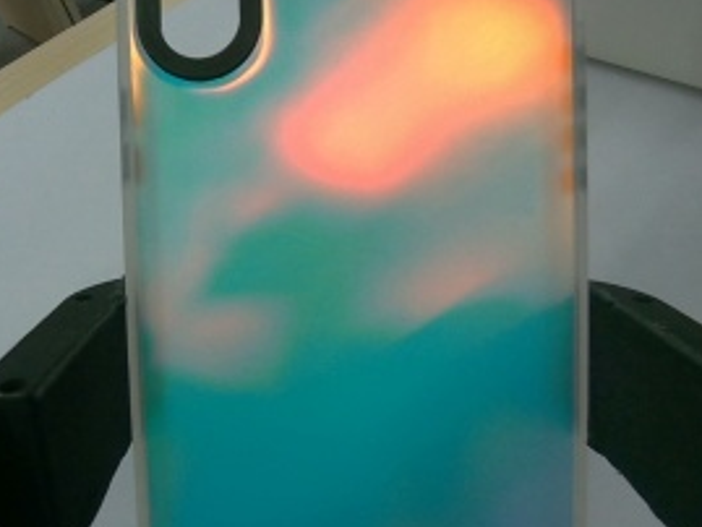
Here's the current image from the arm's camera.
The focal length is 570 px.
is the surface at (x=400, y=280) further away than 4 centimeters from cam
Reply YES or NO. YES
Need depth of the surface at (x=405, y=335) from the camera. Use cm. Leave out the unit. 7.5
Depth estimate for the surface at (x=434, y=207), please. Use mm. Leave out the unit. 75
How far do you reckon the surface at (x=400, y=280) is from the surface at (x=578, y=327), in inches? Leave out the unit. 1.0
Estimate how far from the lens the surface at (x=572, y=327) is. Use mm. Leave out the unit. 78
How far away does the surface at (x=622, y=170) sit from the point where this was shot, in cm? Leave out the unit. 25.6
